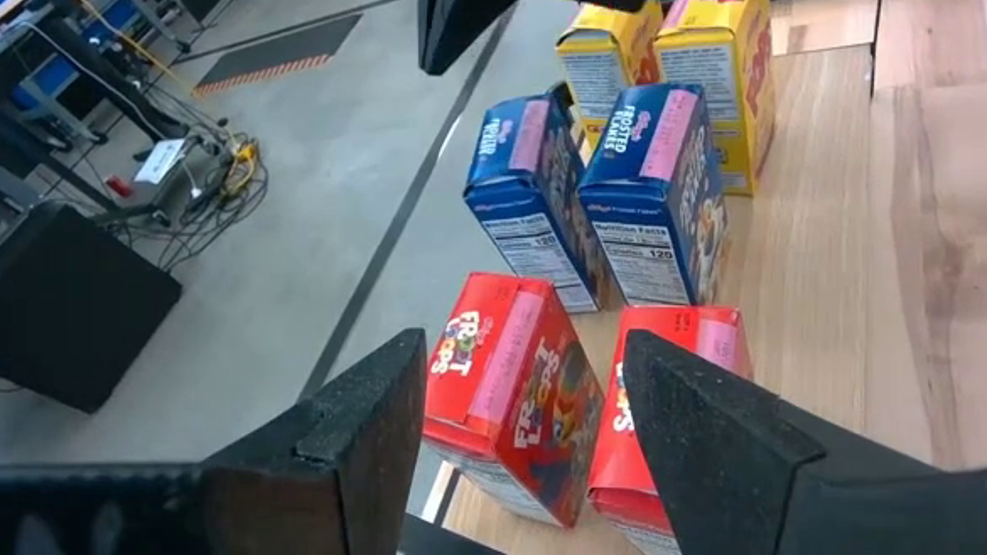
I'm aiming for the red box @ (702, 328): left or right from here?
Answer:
right
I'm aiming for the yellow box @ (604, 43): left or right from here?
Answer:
right
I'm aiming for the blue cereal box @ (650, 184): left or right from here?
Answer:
right
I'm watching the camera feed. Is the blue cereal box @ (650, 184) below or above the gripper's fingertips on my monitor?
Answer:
above
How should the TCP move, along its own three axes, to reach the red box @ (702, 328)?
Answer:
right 6.4 cm / down 2.8 cm / forward 6.4 cm
